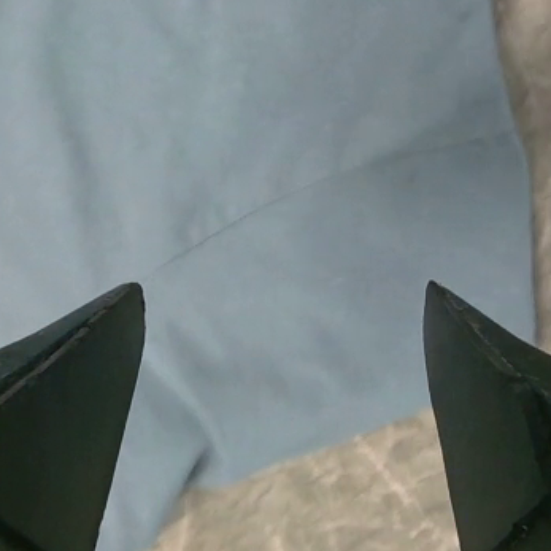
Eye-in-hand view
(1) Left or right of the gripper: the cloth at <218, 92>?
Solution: left
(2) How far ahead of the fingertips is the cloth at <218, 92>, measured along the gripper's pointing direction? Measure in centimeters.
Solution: 8.5
